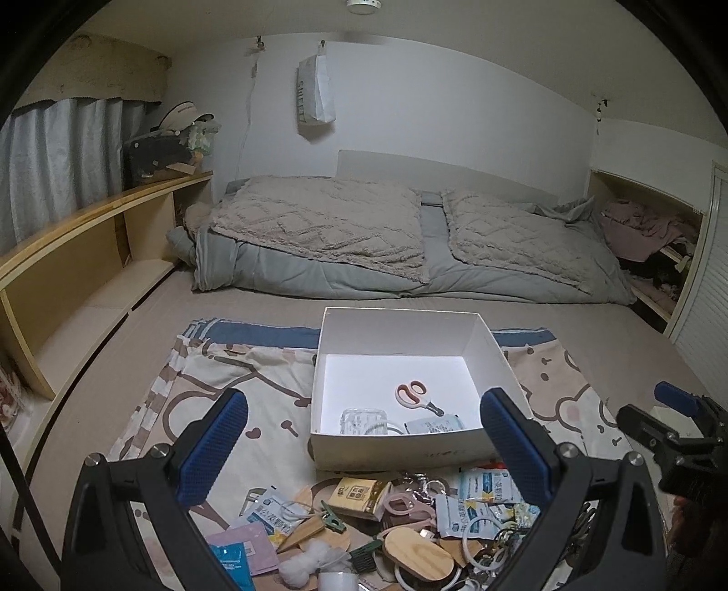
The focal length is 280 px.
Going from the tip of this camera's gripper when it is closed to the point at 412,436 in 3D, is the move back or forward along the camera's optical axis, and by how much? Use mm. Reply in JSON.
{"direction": "forward", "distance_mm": 173}

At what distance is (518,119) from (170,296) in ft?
5.203

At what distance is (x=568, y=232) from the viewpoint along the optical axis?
3.365 ft

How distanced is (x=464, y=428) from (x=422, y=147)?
1084 millimetres

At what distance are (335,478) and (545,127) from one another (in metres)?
1.621

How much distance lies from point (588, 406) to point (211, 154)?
61.53 inches

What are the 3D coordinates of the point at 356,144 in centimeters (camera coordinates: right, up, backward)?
(-2.2, 68.8, -100.7)

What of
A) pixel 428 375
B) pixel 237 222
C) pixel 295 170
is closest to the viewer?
pixel 428 375

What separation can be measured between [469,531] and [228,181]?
1.357 m

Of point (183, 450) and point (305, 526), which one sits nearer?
point (183, 450)

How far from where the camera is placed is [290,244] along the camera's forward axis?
2.567 ft

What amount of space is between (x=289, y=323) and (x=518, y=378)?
1.858 ft

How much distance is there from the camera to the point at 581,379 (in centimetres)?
52.0

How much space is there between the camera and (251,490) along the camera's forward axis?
0.977 ft

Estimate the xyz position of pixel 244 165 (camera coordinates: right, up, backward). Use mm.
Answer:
(-503, 627, -1004)

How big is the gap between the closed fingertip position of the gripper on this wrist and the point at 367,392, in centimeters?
38.4

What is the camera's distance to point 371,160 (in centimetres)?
104.1

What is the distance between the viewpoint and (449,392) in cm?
50.5

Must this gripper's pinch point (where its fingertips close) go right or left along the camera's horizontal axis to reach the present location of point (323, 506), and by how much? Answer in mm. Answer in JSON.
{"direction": "left", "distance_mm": 48}

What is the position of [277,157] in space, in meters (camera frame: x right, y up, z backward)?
(-0.350, 0.643, -1.006)

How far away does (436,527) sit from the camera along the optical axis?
0.258m

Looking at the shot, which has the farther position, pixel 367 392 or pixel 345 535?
pixel 367 392

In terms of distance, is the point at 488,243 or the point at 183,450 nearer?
the point at 183,450

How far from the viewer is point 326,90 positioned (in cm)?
80.7

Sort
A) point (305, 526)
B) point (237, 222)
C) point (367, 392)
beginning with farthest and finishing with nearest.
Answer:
point (237, 222)
point (367, 392)
point (305, 526)

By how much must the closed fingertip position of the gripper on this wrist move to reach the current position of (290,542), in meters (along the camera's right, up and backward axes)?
(-0.084, -0.238, -0.108)

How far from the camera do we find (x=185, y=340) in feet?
1.678
